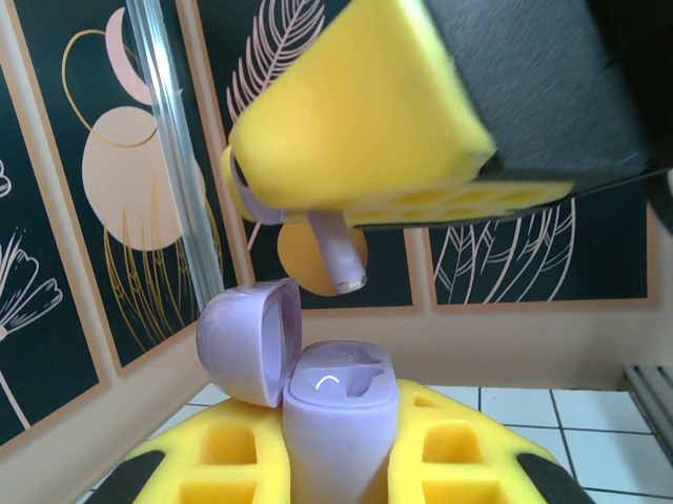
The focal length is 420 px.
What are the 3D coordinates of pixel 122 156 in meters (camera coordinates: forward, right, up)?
(0.697, -0.358, 0.165)

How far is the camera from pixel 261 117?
0.216ft

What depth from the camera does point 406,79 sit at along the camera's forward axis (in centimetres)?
6.0

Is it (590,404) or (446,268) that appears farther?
(446,268)

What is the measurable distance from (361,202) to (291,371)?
3.4 cm

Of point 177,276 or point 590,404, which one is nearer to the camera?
point 590,404

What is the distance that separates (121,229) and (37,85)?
0.23 metres

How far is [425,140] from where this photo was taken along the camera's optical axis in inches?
2.41

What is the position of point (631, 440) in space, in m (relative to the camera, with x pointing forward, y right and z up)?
(0.494, 0.356, -0.223)

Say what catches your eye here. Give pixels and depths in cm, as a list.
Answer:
- upright lilac charging case [339,431]: 6.2 cm
- lilac earbud [339,255]: 7.4 cm

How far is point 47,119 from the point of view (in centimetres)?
58.0

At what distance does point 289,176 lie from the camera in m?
0.07

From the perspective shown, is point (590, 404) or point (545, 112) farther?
point (590, 404)

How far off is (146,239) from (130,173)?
117 millimetres

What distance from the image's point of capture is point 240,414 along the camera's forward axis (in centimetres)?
7.2

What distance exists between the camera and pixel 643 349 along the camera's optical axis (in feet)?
2.06

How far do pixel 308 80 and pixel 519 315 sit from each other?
0.70m

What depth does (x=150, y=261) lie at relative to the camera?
73.7 cm
